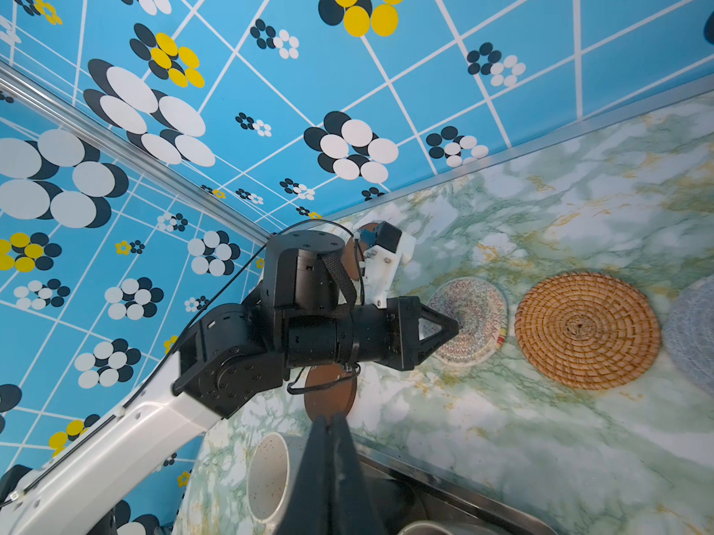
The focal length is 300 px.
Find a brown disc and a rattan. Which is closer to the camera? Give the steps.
Brown disc: at (330, 402), depth ≈ 46.1 cm
Rattan: at (588, 337), depth ≈ 27.6 cm
Compare the depths: 27.6 < 46.1
Closer to the camera: rattan
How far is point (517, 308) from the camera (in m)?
0.336
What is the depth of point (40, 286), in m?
0.612
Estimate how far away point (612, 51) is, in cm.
32.5
